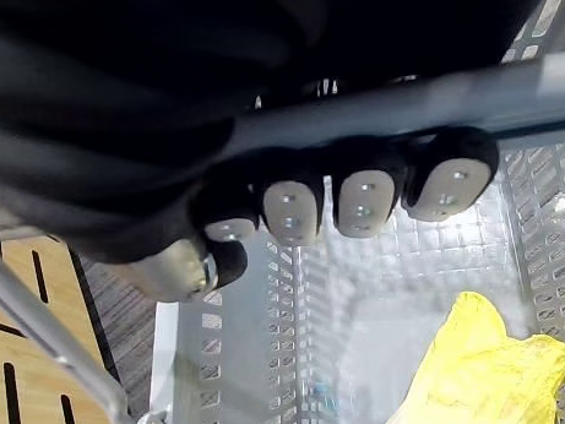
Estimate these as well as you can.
What's the camera's distance to the spot at (505, 110) in mm?
83 mm
If I'm looking through this camera, how far away is the spot at (458, 358) in mm?
269 mm
Estimate depth: the spot at (340, 349). Use mm.
345 mm
Which of these is closer to the viewer: the spot at (298, 134) or the spot at (558, 11)?
The spot at (298, 134)
